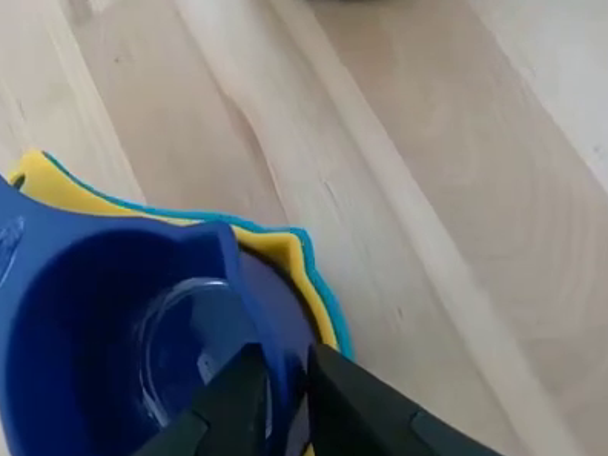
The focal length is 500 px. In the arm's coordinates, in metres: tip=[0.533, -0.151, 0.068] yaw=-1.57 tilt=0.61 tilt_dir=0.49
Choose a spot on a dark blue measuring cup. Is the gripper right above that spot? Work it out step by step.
Dark blue measuring cup: pixel (115, 304)
Going straight down, the gripper lands at: (332, 359)
Error right in the picture ≈ -0.047 m
Error up in the picture ≈ 0.014 m
Picture right, in the arm's axes = (cos(yaw), sin(yaw)) = (cos(-1.57), sin(-1.57)) = (0.001, -1.000)
Picture up, in the arm's axes = (-sin(yaw), cos(yaw)) = (1.000, 0.001)
Move = error right · picture right + error up · picture up = -0.047 · (0.001, -1.000) + 0.014 · (1.000, 0.001) = (0.014, 0.047) m
Target = tip + move = (0.533, -0.151) + (0.014, 0.047) = (0.547, -0.104) m
Distance to move = √(0.014² + 0.047²) = 0.049 m
Lined up (within 0.02 m)? 0.049 ≥ 0.02, so no
